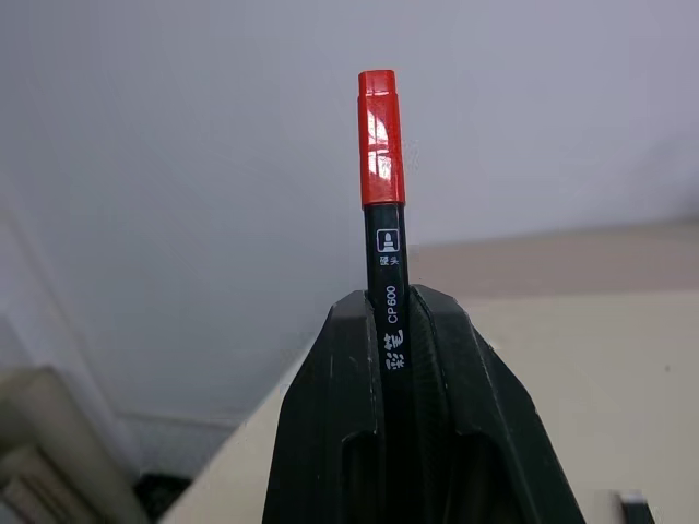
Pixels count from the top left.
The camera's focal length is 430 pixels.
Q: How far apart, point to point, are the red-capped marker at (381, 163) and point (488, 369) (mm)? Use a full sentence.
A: Taking depth into account, the red-capped marker at (381, 163) and point (488, 369) are 53 millimeters apart.
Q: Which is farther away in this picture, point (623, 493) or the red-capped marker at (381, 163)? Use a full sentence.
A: Between point (623, 493) and the red-capped marker at (381, 163), the object deeper in the scene is point (623, 493).
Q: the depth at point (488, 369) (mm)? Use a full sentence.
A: Seen from the camera, point (488, 369) lies at a depth of 68 millimeters.
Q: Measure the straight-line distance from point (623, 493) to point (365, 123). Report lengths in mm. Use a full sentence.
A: The distance of point (623, 493) from point (365, 123) is about 258 millimeters.
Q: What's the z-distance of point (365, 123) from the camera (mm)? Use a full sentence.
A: The scene depth at point (365, 123) is 104 millimeters.
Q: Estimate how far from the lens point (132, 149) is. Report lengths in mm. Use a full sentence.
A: Looking through the camera, point (132, 149) is about 804 millimeters away.
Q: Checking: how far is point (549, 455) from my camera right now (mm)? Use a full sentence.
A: The estimated depth of point (549, 455) from the camera is 58 millimeters.
